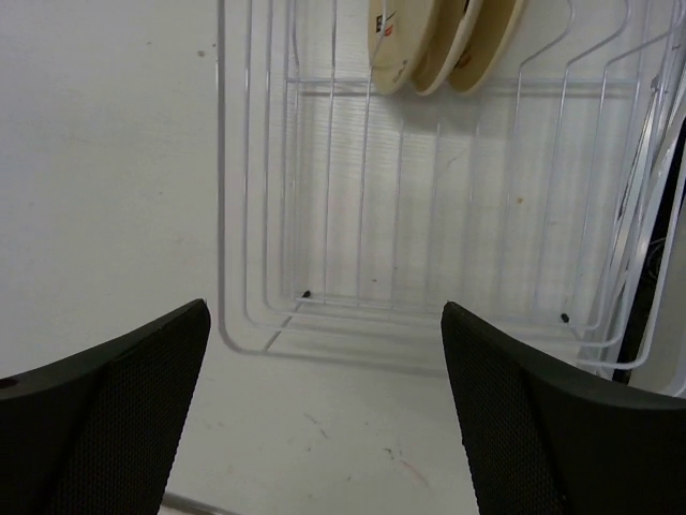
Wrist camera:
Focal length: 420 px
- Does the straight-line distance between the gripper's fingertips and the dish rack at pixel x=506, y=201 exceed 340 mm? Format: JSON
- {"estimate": false}
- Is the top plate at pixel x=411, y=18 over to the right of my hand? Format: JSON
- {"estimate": true}
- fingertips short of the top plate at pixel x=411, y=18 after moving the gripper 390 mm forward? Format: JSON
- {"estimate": false}
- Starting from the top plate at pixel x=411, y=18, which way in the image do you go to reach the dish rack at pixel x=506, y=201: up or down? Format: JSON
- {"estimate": "down"}
